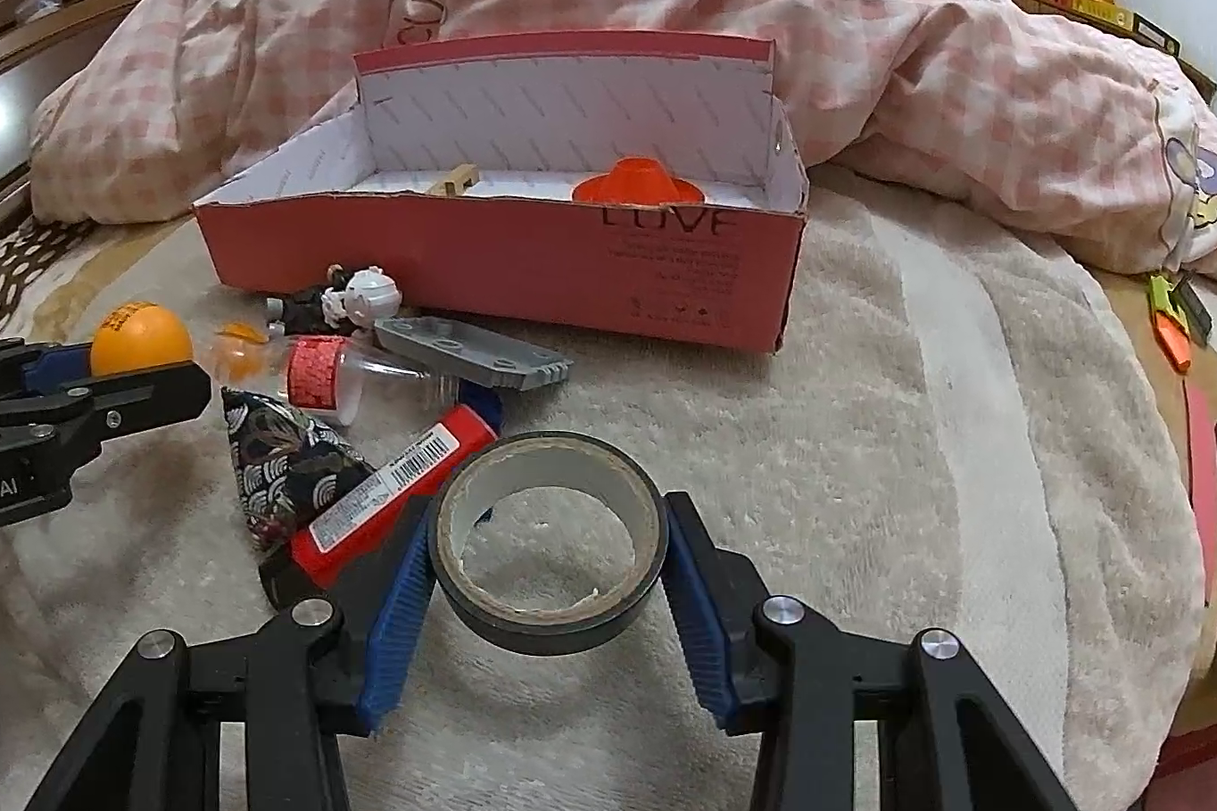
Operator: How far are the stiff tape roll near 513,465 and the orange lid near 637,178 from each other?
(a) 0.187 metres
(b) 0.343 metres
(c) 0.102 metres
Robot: (a)
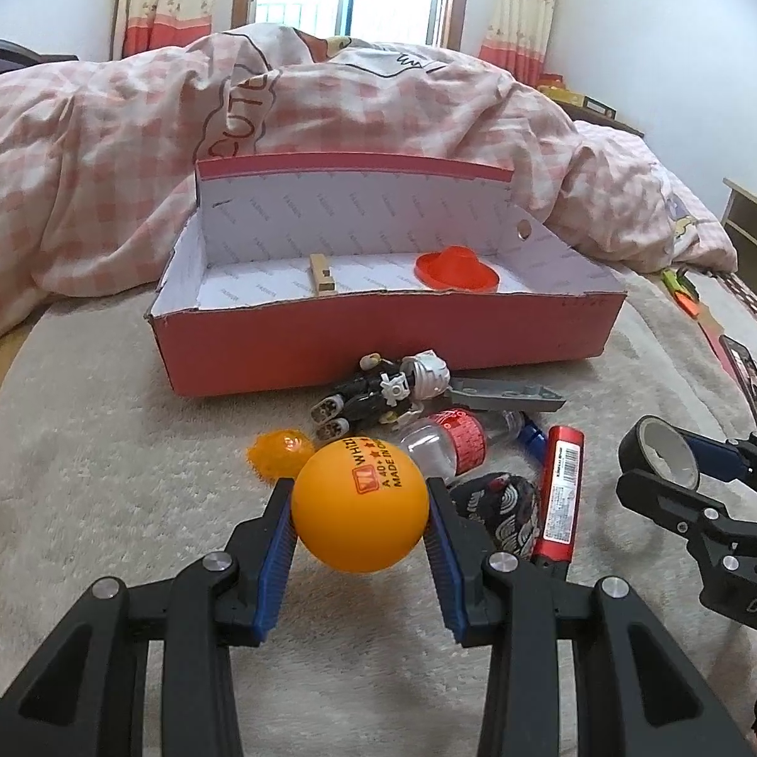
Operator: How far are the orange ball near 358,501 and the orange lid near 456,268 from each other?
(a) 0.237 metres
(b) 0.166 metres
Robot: (a)
